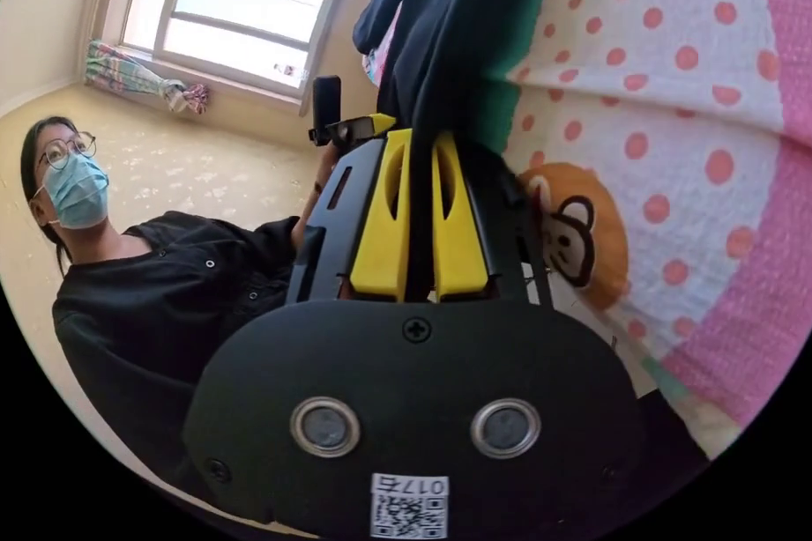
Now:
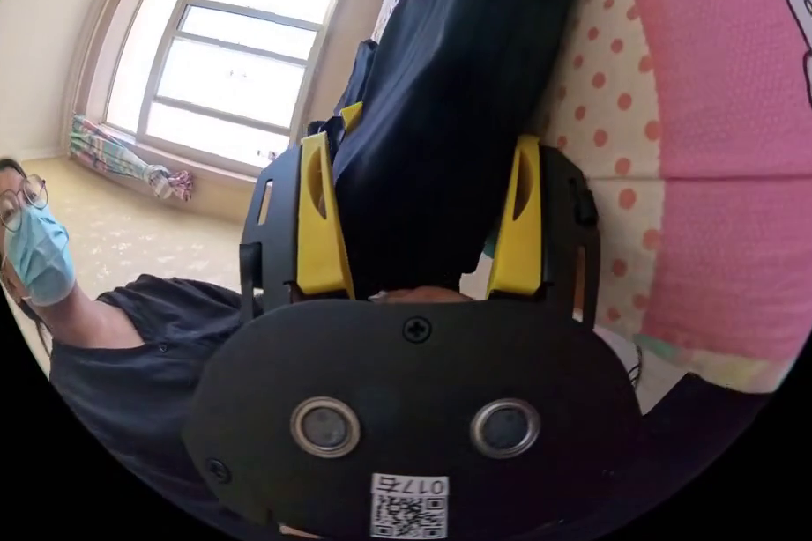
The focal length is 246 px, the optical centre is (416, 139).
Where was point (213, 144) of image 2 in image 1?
[231, 57]
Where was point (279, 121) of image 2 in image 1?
[298, 35]
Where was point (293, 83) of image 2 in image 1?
out of view
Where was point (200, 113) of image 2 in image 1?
[218, 27]
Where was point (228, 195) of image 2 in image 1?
[242, 107]
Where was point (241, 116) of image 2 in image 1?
[260, 30]
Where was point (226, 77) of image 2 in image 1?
out of view
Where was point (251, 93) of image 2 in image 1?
[272, 7]
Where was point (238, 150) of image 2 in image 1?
[255, 63]
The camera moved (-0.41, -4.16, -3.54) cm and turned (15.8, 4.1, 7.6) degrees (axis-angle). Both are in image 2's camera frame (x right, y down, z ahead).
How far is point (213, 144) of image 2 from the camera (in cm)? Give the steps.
Match in image 1: (231, 57)
Lens distortion: too large to triangulate
Depth by eye ≈ 151.8 cm
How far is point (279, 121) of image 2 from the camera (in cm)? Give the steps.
Match in image 1: (298, 35)
Lens distortion: too large to triangulate
Depth by eye ≈ 168.9 cm
